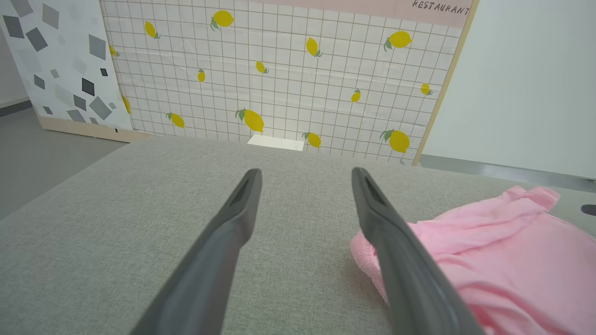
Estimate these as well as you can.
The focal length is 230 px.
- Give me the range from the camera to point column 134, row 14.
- 780 mm
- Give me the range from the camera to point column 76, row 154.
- 985 mm
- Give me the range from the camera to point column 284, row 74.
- 822 mm
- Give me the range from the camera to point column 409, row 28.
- 703 mm
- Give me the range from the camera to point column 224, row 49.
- 805 mm
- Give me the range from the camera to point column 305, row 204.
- 286 mm
